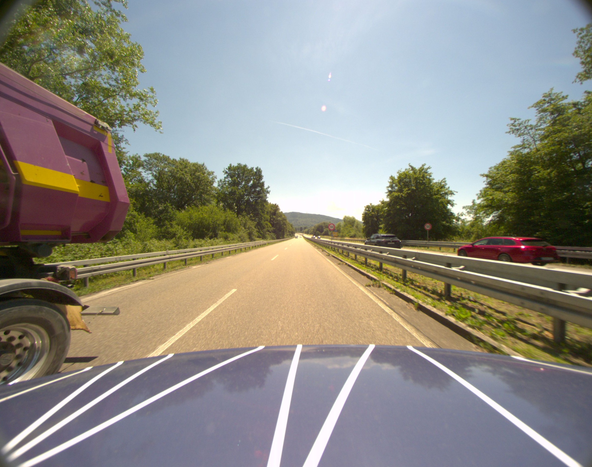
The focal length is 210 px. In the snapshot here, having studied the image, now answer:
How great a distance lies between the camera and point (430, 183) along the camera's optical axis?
30.8 meters

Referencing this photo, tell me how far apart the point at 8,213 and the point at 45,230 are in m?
0.34

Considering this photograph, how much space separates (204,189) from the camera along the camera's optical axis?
46980 millimetres

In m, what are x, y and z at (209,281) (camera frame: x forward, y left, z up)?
(8.24, 3.34, -1.86)

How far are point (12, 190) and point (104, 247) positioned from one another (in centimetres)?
145

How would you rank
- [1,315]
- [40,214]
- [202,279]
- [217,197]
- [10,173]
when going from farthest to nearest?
[217,197] → [202,279] → [40,214] → [10,173] → [1,315]

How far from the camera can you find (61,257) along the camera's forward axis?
9599 mm

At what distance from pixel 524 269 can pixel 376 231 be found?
41.1m

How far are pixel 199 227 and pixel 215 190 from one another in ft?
72.9

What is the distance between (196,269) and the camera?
37.8ft

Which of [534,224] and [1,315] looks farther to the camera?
[534,224]

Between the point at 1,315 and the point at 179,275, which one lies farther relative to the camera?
the point at 179,275

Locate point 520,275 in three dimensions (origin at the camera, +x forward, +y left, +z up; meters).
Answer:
(8.82, -9.49, -1.80)

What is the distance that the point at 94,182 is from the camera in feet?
9.23

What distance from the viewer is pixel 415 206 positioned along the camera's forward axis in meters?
29.9

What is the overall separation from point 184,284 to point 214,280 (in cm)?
104

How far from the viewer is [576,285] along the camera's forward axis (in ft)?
22.8

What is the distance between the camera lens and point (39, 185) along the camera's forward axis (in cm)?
217

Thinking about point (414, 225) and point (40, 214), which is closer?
point (40, 214)

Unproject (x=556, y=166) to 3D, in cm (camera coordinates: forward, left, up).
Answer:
(1302, -1606, 410)

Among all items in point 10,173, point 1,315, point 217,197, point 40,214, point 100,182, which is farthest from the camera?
point 217,197

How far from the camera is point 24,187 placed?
208cm

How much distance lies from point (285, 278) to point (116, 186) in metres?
6.15
